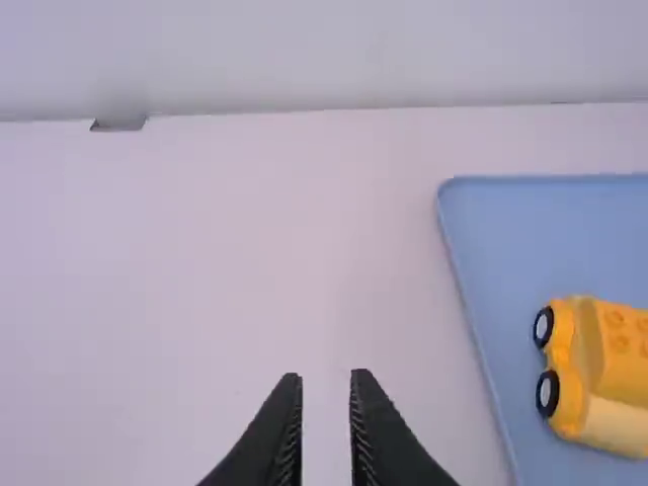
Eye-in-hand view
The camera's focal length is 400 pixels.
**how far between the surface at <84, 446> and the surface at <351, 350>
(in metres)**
0.183 m.

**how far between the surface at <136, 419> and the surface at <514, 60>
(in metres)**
0.551 m.

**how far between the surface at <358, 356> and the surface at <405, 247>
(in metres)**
0.115 m.

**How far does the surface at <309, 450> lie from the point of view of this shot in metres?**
0.244 m.

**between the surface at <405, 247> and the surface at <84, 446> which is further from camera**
The surface at <405, 247>.

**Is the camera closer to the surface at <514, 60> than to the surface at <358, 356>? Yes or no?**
No.

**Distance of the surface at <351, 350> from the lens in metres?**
0.289 m.

